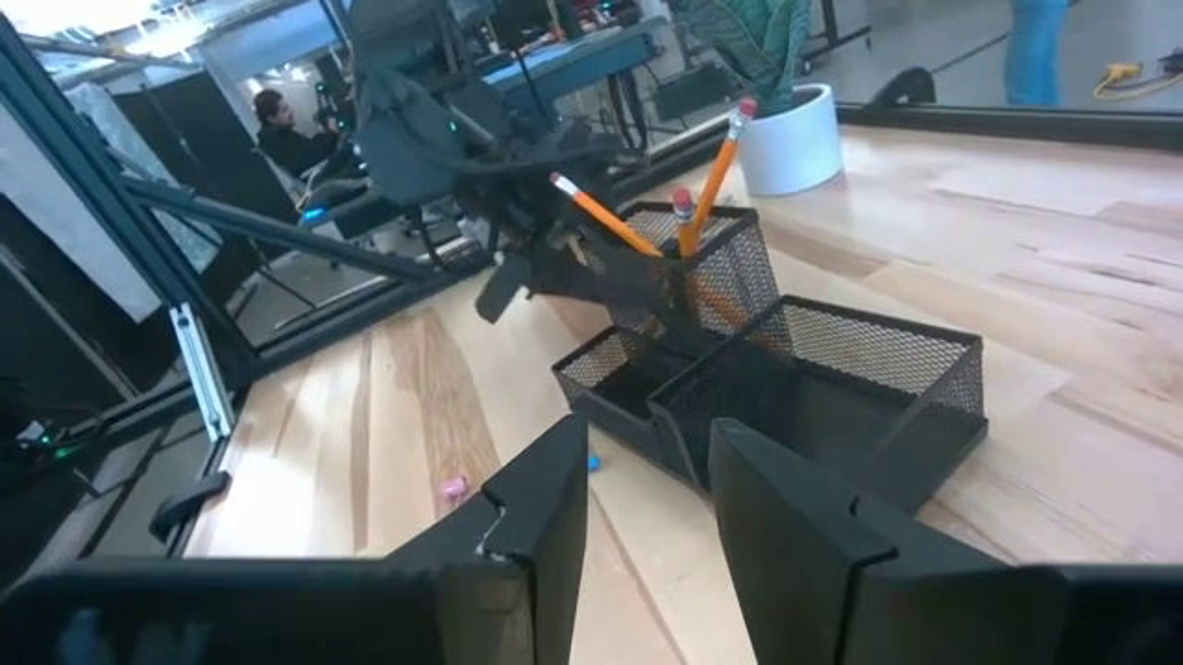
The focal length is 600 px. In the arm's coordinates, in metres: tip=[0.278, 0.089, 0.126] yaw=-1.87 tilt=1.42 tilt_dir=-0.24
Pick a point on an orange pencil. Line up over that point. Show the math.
Orange pencil: at (588, 204)
Going straight down, the gripper lands: below the picture
Gap right in the picture: about -0.026 m
Gap up in the picture: about 0.255 m
Picture right, in the arm's axes = (cos(yaw), sin(yaw)) = (cos(-1.87), sin(-1.87)) = (-0.295, -0.956)
Picture up, in the arm's axes = (-sin(yaw), cos(yaw)) = (0.956, -0.295)
Move = gap right * picture right + gap up * picture up = -0.026 * (-0.295, -0.956) + 0.255 * (0.956, -0.295) = (0.251, -0.050) m
Goal = tip + move = (0.278, 0.089) + (0.251, -0.050) = (0.529, 0.039) m
Length of the move = sqrt(0.251^2 + (-0.050)^2) = 0.256 m
Lined up to begin with (within 0.02 m)? 0.256 >= 0.02, so no
